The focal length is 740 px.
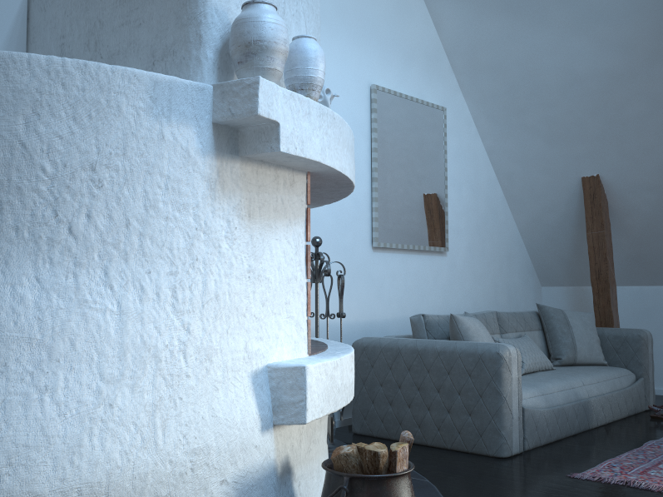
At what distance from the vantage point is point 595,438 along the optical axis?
4633mm

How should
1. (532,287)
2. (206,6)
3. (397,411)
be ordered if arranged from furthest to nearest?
1. (532,287)
2. (397,411)
3. (206,6)

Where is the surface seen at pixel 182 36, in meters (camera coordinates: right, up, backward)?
(-0.51, 0.73, -2.50)

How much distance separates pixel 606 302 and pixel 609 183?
3.26 ft

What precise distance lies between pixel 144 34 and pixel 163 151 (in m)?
0.61

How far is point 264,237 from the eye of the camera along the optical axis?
103 inches

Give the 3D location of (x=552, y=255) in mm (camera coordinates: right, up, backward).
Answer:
(2071, -61, -7001)

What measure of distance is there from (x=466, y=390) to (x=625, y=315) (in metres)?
3.24

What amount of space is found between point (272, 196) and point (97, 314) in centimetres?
82

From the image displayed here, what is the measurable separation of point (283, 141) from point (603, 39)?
12.7ft

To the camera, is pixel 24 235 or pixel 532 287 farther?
pixel 532 287

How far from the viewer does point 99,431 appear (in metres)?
1.98

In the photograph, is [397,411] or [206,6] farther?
[397,411]

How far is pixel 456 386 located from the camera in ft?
13.9

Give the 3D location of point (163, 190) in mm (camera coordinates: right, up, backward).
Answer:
(-526, 182, -2288)

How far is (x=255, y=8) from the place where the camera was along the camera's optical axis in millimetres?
2438

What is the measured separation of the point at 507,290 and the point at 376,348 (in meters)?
2.57

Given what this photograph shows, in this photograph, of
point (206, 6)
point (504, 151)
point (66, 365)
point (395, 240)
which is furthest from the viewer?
point (504, 151)

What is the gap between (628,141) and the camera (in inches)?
231

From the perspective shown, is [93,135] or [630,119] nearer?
[93,135]

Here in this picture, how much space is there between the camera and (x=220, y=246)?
2.43m

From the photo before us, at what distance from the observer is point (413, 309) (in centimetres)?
568

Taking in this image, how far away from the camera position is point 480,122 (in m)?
6.46
